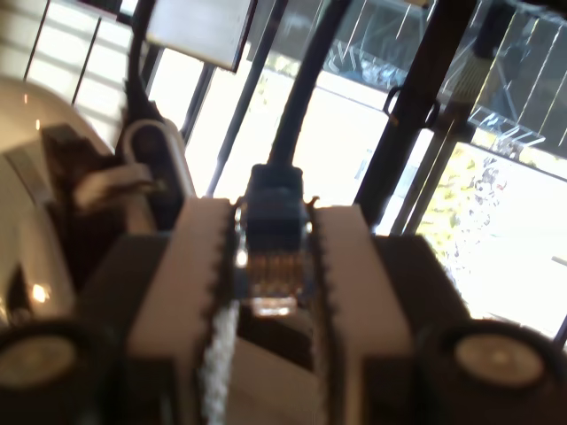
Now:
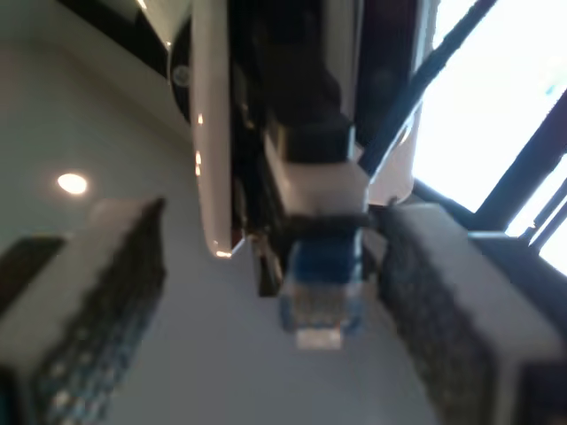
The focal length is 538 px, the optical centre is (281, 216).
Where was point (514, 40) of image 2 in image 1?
[314, 136]
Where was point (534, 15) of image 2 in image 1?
[327, 114]
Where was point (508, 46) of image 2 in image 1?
[311, 142]
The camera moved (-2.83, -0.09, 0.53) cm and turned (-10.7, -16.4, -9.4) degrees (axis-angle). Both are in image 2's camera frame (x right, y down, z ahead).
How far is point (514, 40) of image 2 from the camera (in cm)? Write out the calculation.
Same point in image 1: (314, 136)
Lens distortion: small
Corrected for the turn = (314, 136) rotated by (10.7, 16.4, 9.4) degrees = (505, 41)
Shift in x = 505 - 514 = -9 px, too small to triangulate
Estimated depth ≈ 278.8 cm
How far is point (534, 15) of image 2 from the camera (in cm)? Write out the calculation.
Same point in image 1: (327, 114)
Lens distortion: small
Corrected for the turn = (327, 114) rotated by (10.7, 16.4, 9.4) degrees = (526, 16)
Shift in x = 526 - 534 = -8 px, too small to triangulate
Estimated depth ≈ 270.8 cm
